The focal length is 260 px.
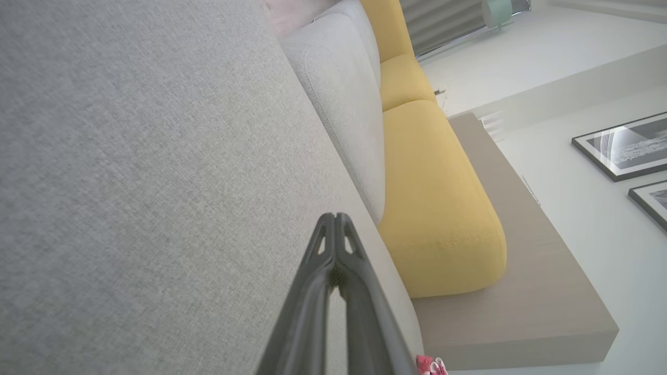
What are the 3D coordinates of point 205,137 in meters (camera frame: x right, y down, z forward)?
(-0.092, -0.044, 0.182)

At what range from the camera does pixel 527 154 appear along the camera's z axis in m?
1.603

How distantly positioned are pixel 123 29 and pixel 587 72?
234.3 centimetres

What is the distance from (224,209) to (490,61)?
2.834m

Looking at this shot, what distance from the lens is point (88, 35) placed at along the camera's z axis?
12.8cm

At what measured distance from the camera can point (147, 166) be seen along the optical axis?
0.141 m

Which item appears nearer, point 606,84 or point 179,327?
point 179,327

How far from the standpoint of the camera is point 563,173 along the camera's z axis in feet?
4.509

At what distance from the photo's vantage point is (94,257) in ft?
0.366

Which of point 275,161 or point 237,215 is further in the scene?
point 275,161

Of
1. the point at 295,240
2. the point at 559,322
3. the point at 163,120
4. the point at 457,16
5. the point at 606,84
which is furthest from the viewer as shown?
the point at 457,16

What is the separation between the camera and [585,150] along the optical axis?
139.7cm

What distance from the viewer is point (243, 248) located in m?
0.188

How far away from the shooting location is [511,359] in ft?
2.627

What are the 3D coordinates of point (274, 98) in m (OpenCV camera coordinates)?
(-0.067, -0.114, 0.288)

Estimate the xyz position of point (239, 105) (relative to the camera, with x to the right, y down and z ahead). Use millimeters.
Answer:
(-84, -83, 227)

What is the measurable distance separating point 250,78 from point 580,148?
1.952 meters

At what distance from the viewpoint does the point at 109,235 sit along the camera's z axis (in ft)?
0.388

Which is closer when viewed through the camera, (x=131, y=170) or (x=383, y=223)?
(x=131, y=170)

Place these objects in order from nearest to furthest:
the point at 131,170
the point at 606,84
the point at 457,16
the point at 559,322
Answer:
the point at 131,170 < the point at 559,322 < the point at 606,84 < the point at 457,16

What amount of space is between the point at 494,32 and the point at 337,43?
302.5 centimetres

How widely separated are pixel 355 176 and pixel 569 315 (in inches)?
29.58

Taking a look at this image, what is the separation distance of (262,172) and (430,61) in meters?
3.373
